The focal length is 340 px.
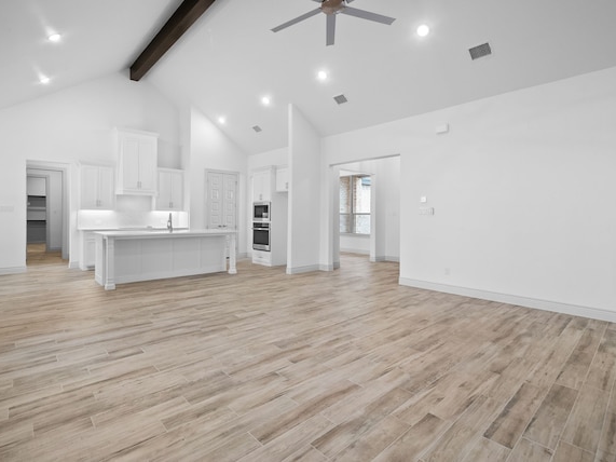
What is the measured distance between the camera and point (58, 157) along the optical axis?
273 inches

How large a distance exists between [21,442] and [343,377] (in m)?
1.84

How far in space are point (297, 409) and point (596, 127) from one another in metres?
4.55

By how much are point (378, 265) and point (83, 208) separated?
675 centimetres

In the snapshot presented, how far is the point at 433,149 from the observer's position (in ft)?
17.9

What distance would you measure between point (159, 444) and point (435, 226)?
4857 mm

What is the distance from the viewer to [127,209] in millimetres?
7777

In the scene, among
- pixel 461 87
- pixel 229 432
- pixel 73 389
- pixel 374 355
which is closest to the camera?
pixel 229 432

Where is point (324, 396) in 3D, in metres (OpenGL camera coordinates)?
(0.10, -1.05, -2.13)

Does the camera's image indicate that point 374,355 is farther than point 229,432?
Yes

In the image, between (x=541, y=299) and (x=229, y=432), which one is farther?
(x=541, y=299)

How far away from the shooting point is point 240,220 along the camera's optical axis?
9.41m

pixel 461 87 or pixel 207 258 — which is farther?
pixel 207 258

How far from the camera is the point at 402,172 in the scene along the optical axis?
5812 millimetres

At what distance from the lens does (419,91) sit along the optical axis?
5220 millimetres

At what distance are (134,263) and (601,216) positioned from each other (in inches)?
258

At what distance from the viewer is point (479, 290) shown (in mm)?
4947

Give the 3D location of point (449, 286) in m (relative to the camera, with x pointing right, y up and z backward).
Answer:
(2.18, -0.86, -5.28)

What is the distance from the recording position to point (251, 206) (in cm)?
838

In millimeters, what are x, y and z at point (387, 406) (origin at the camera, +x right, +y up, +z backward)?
(479, -1057, -2047)

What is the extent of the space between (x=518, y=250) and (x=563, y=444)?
3.32 metres

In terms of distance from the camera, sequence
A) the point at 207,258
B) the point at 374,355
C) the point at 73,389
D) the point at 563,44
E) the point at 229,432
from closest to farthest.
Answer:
the point at 229,432
the point at 73,389
the point at 374,355
the point at 563,44
the point at 207,258

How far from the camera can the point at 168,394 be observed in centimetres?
212
